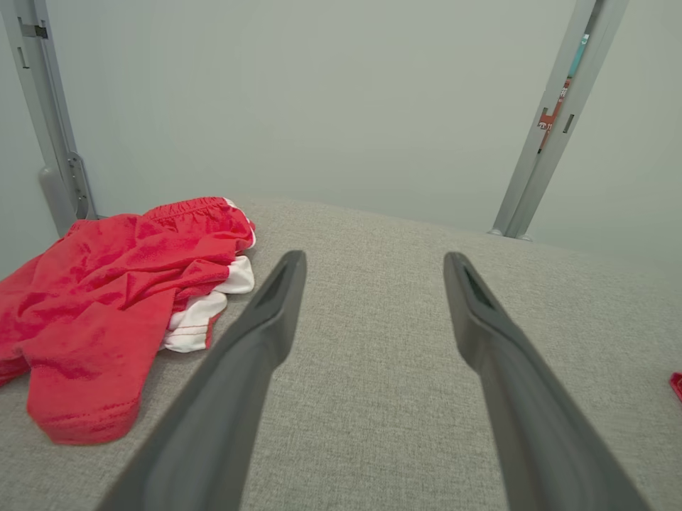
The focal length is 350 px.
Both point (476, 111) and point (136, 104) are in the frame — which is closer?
point (476, 111)

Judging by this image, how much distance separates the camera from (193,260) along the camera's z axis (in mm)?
275

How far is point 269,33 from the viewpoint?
617mm

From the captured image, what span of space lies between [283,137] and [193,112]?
0.191 m

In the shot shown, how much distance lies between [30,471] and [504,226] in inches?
30.71

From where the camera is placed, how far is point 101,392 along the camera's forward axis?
7.51 inches

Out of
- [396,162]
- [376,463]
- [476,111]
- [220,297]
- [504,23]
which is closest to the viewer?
[376,463]

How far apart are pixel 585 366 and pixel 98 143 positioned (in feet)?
3.187

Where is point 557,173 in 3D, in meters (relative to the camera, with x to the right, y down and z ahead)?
(0.432, -0.164, 0.658)

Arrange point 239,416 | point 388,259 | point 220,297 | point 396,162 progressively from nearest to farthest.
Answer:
point 239,416
point 220,297
point 388,259
point 396,162

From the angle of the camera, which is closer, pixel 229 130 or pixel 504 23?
pixel 504 23

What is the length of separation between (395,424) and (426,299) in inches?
4.67

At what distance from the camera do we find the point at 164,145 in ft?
2.526

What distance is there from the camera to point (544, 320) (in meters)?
0.293

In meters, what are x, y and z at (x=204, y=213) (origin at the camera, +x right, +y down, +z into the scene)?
(-0.132, -0.041, 0.343)

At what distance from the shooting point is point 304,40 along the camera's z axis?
2.016ft

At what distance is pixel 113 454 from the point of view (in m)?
0.185

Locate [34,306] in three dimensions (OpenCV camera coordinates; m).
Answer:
(-0.196, 0.033, 0.228)

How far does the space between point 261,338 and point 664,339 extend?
14.81 inches

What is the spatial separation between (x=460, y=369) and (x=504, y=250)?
211 mm

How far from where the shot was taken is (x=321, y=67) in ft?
2.078

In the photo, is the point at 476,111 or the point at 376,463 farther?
the point at 476,111

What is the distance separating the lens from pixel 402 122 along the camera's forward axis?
0.659 m
